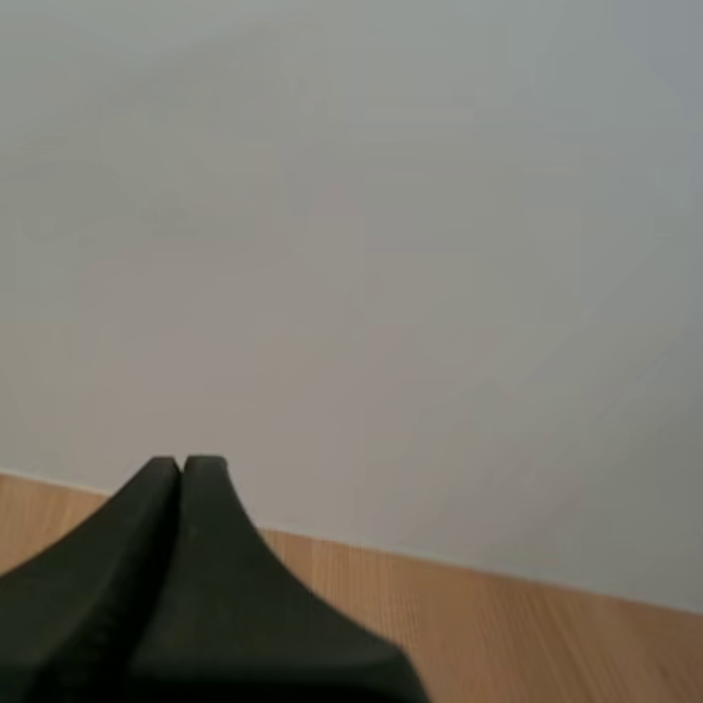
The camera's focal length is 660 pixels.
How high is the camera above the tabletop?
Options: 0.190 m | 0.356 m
0.356 m
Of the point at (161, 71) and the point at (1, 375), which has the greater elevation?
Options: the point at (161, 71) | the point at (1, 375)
the point at (161, 71)
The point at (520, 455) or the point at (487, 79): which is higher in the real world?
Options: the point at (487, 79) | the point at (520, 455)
the point at (487, 79)
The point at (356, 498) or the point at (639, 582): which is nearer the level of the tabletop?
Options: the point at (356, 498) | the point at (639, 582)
the point at (639, 582)
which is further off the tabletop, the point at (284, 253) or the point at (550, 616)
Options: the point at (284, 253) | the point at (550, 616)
the point at (284, 253)
